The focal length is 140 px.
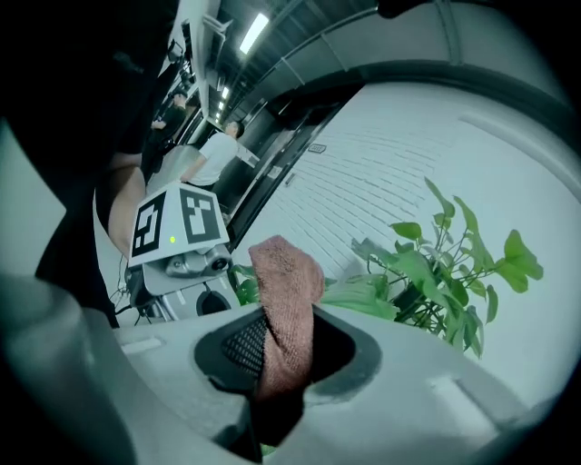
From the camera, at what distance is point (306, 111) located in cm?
207.1

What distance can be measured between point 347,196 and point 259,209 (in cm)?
109.0

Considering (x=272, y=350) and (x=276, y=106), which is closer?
(x=272, y=350)

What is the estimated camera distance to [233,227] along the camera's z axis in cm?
247.4

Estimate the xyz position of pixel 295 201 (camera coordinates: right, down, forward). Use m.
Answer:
(0.032, -0.302, 1.312)

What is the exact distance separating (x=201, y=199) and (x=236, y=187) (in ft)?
10.775

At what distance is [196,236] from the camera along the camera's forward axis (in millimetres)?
110

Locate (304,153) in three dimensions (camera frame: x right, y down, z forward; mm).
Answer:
(147, -940, 1493)

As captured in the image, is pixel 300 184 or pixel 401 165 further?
pixel 300 184

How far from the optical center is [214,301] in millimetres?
133

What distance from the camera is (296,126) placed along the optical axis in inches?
85.82

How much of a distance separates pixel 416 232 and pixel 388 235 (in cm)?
32.5

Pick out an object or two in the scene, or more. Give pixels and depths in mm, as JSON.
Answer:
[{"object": "brown cloth", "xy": [286, 299], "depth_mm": 83}]

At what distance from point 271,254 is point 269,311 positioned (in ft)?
0.129

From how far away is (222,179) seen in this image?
8.915 ft

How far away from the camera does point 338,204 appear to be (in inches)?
38.76

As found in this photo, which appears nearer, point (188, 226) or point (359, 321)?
point (359, 321)

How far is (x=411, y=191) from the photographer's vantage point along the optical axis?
66.1 cm
